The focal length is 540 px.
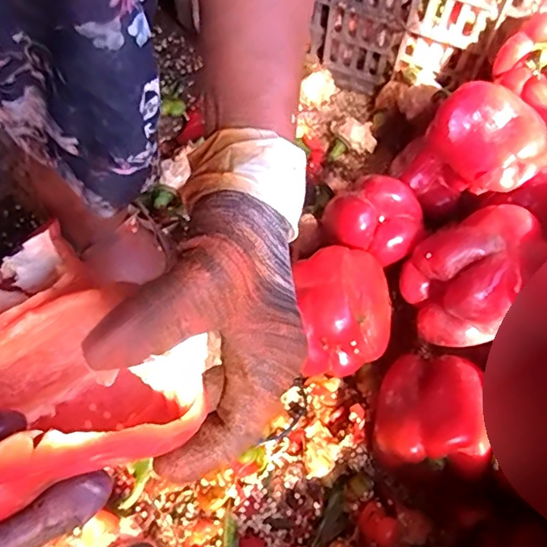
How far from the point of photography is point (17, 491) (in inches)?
8.01

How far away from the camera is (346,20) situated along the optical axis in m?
0.60

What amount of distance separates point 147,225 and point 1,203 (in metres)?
0.19

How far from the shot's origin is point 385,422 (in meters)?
0.39

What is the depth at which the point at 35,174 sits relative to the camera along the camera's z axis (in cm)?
43.9

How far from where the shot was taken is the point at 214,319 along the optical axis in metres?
0.21

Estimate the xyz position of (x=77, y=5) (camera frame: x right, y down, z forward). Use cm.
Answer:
(-5.8, -7.9, 16.8)

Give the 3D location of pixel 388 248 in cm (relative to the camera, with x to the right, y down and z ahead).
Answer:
(9.4, -2.0, 44.2)

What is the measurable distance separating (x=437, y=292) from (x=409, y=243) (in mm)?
47

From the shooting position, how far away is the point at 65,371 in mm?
256

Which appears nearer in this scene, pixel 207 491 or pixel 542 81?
pixel 207 491

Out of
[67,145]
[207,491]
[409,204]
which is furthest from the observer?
[409,204]

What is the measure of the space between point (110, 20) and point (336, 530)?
1.170ft

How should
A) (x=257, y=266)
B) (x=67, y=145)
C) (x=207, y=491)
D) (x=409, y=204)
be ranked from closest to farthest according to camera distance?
(x=257, y=266)
(x=67, y=145)
(x=207, y=491)
(x=409, y=204)

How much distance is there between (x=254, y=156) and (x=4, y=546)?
0.636 feet

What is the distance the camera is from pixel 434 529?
0.38 metres

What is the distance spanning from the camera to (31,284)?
0.28 meters

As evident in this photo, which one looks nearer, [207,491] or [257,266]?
[257,266]

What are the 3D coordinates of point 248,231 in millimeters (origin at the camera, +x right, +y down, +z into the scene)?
(-11, -17, 228)

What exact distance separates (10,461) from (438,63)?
56.3 cm

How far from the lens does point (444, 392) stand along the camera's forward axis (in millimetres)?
385

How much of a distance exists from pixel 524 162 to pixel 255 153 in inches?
11.83

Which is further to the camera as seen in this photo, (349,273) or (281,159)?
(349,273)
